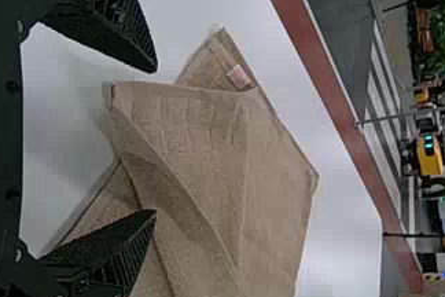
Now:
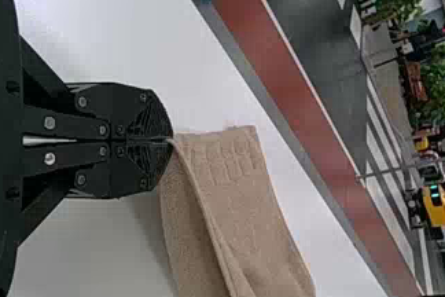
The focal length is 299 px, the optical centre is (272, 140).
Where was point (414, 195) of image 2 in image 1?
[408, 145]
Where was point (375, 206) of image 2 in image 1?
[370, 152]
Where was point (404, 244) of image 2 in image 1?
[394, 189]
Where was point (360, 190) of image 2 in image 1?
[357, 135]
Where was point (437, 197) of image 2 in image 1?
[430, 147]
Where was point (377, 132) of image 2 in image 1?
[378, 80]
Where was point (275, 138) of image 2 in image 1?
[293, 57]
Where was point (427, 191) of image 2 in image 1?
[422, 142]
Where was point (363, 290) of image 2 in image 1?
[359, 204]
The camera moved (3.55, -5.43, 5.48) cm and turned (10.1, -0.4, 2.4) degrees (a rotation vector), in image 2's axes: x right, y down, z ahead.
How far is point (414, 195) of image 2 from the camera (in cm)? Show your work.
In image 1: (408, 145)
Lens distortion: small
Without the rotation = (408, 145) rotated by (-10.1, 0.4, -2.4) degrees = (414, 193)
Shift in y = 193 - 195 = -2 px, too small to triangulate
Estimated depth ≈ 588.2 cm
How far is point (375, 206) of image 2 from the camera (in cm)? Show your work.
In image 1: (370, 152)
Lens distortion: small
Without the rotation = (370, 152) rotated by (-10.1, 0.4, -2.4) degrees = (376, 201)
Shift in y = 201 - 206 = -5 px, too small to triangulate
Estimated depth ≈ 414.1 cm
